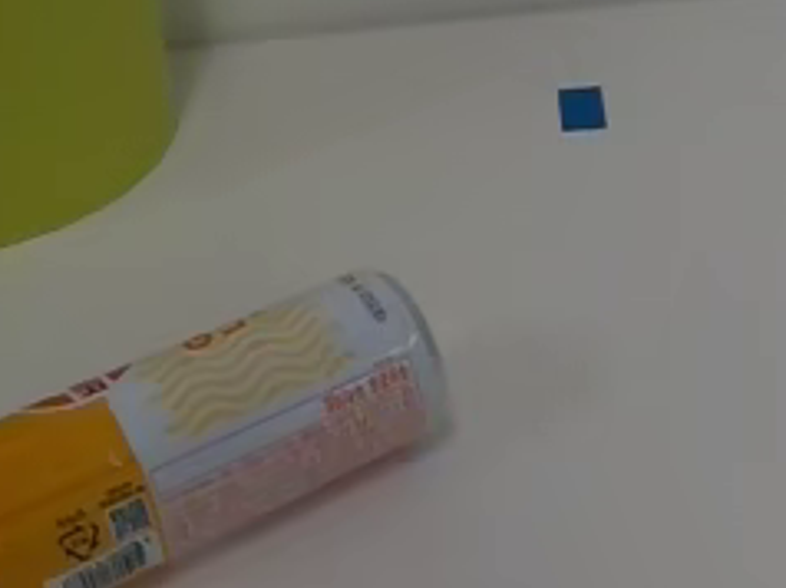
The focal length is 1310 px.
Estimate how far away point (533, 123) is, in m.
0.548
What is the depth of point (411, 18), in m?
0.643
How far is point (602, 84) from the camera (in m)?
0.571
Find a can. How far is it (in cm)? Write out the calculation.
Pixel: (107, 483)
Endpoints: (155, 356), (234, 534)
Apparent size = √((234 − 155)² + (534 − 356)²) = 195 px
Physical size ≈ 5.3 cm
Depth = focal length × physical size ÷ apparent size = 1310 × 5.3 ÷ 195 = 35.6 cm
